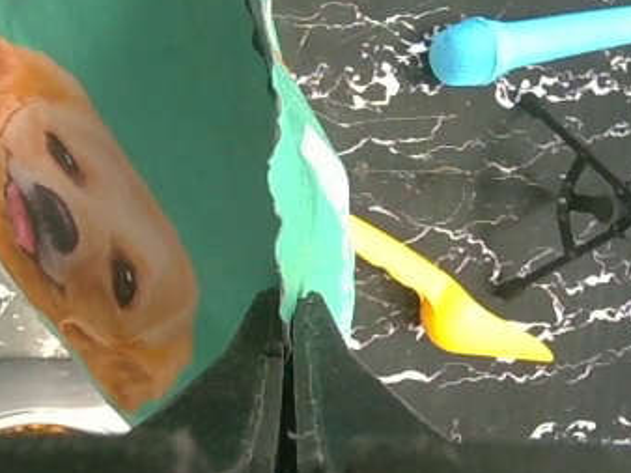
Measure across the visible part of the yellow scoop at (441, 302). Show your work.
Actual size ~ 4.0 cm
Edge pixels: (424, 327), (456, 283)
Size in the image = sqrt((456 - 424)**2 + (327 - 283)**2) = 54 px
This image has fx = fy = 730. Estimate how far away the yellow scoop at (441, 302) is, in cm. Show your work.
Depth = focal length * actual size / size in the image = 730 * 4.0 / 54 = 54.1 cm
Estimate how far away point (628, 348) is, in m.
0.69
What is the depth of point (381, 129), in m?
0.54
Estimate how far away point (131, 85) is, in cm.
14.4
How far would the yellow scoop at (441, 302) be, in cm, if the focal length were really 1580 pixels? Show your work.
Depth = focal length * actual size / size in the image = 1580 * 4.0 / 54 = 117.0 cm
